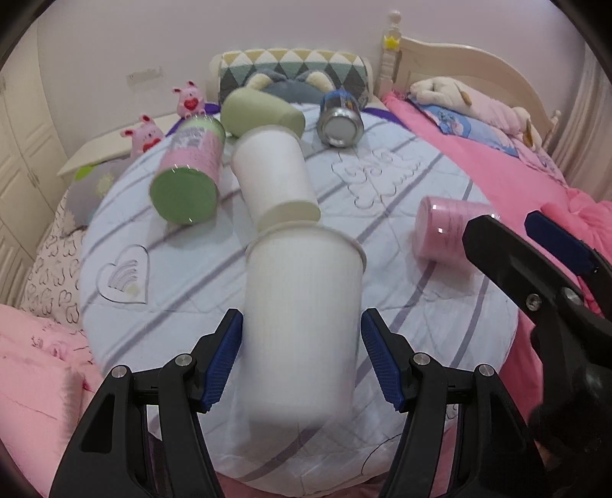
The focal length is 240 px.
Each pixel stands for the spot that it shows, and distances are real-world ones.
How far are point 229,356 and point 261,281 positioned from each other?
3.6 centimetres

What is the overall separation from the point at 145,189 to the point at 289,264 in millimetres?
249

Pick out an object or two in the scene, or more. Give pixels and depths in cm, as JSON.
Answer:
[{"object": "upright white paper cup", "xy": [301, 326], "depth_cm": 8.5}, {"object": "green cup", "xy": [256, 111], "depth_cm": 26.0}, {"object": "round striped cushion", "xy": [402, 268], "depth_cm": 18.7}, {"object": "blue can", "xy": [340, 114], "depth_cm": 26.6}, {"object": "pink-and-green can", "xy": [189, 172], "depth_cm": 16.7}]

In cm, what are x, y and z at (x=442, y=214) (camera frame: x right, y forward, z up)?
(11.0, 15.9, 2.9)

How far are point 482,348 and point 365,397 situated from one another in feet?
0.36

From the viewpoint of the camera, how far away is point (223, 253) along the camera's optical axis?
0.19 m

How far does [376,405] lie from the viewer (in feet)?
0.40

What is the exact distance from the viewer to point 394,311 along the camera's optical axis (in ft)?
0.54

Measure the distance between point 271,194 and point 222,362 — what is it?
119mm

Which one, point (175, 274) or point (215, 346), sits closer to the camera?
point (215, 346)

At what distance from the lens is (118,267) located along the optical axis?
17.0cm

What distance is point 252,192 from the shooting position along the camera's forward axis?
0.18 metres

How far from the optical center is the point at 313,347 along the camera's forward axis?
0.08m

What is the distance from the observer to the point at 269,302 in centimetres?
9.1

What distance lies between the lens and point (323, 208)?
0.23 m

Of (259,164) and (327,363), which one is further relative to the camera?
(259,164)

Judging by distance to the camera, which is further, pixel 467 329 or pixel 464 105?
pixel 464 105

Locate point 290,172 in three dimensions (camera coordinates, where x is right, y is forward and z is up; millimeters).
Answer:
(-8, 175, 62)
